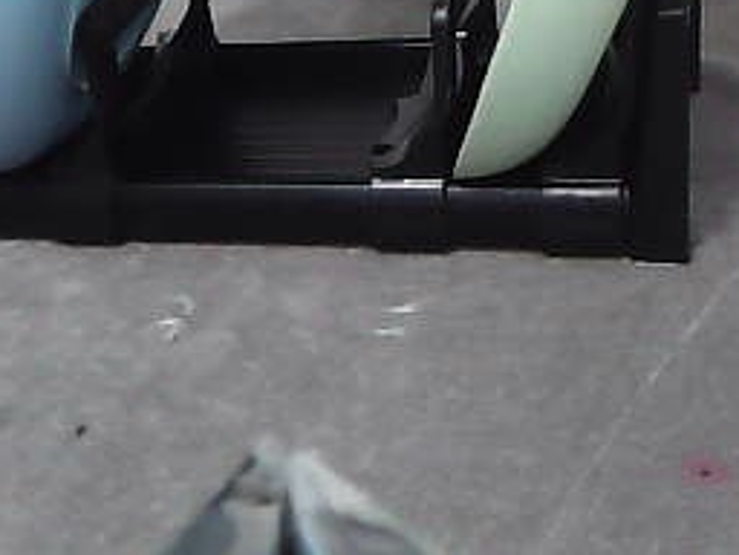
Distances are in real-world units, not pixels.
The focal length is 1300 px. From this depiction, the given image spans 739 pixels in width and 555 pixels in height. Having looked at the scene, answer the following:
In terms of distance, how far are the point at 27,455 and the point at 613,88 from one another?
20.2 centimetres

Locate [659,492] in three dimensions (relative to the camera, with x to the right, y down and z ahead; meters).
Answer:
(0.065, 0.048, 0.301)

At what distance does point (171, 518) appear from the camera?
31.3 cm

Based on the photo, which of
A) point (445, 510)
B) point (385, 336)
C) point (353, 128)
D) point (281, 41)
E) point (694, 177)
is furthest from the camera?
point (281, 41)

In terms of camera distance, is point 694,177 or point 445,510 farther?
point 694,177

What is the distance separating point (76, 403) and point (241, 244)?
83 millimetres

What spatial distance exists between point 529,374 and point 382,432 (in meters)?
0.042

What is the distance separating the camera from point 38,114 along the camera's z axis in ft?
1.287

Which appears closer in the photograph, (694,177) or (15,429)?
(15,429)

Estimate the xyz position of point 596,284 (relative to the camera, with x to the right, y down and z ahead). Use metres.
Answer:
(0.063, 0.002, 0.369)

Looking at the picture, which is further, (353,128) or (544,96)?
(353,128)

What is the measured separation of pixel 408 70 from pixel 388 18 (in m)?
0.070

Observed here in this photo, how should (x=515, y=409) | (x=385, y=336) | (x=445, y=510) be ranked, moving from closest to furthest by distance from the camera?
1. (x=445, y=510)
2. (x=515, y=409)
3. (x=385, y=336)

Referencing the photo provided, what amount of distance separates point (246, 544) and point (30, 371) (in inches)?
10.88

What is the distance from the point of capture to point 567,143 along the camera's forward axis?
389 millimetres

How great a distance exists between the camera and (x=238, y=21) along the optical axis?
1.837 ft

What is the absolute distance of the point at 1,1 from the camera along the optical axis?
0.348m

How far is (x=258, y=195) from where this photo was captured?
404 millimetres

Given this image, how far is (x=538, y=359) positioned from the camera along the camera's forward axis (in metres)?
0.345

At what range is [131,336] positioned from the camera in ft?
1.239

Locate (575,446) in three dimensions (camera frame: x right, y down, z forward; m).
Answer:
(0.049, 0.040, 0.317)

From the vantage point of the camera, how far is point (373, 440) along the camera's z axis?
328mm
